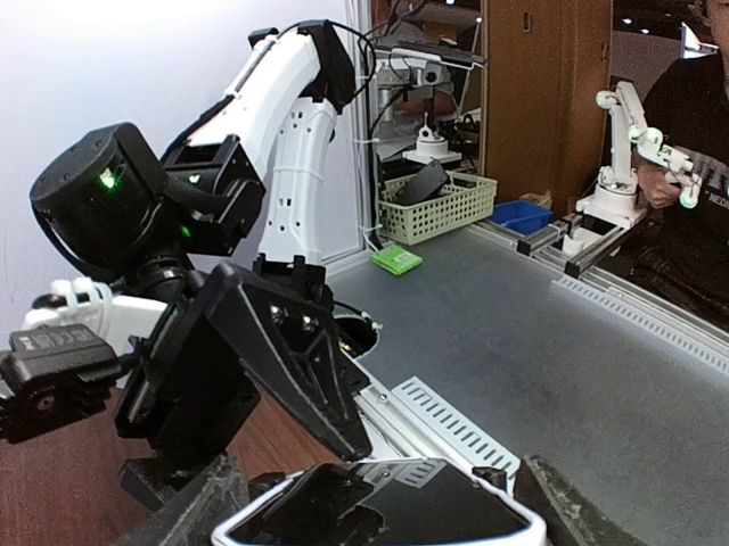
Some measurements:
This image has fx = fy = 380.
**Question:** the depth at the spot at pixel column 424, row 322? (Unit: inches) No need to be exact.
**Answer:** 22

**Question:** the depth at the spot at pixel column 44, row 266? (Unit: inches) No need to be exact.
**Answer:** 16

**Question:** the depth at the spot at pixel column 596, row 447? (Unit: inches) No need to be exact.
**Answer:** 14

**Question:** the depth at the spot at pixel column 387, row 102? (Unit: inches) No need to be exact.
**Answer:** 25

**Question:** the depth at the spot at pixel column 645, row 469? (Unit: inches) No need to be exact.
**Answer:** 12

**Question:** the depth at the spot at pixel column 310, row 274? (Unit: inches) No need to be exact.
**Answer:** 16

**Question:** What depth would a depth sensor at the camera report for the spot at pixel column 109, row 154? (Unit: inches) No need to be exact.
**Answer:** 6

